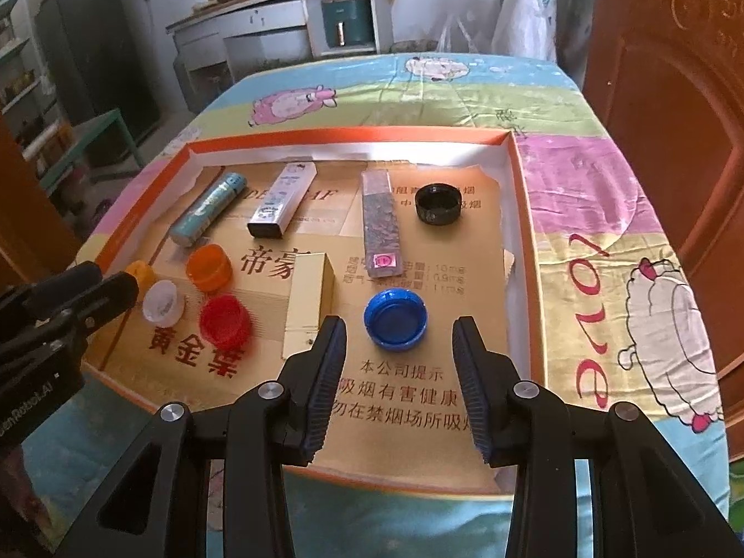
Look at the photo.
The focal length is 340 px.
Input: How far off is the blue cap from whoever took this picture (mm)?
Output: 161
Input: Judging by the image, how wide do you think the blue cap is (mm)?
Output: 30
